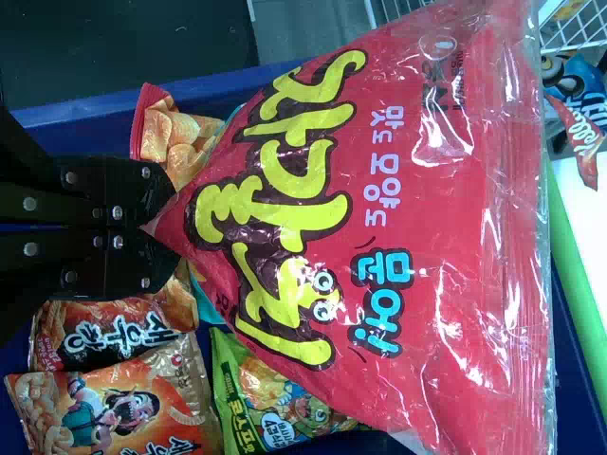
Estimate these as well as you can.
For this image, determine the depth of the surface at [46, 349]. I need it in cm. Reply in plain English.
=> Measured from the camera, the surface at [46, 349] is 20 cm away.
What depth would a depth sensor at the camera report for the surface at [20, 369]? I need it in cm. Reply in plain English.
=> The camera sees the surface at [20, 369] at a depth of 20 cm.
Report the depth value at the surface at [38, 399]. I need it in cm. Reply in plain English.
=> The surface at [38, 399] is at a depth of 19 cm.
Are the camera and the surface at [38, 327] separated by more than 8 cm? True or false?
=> true
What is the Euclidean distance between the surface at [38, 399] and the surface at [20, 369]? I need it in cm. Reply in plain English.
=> The estimated distance from the surface at [20, 369] to the surface at [38, 399] is 2 cm.
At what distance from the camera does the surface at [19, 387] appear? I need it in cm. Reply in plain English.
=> Relative to the camera, the surface at [19, 387] sits at a depth of 19 cm.
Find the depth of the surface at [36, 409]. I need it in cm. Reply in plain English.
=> Looking through the camera, the surface at [36, 409] is about 19 cm away.
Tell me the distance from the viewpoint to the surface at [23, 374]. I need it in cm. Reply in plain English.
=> The distance from the camera to the surface at [23, 374] is 20 cm.
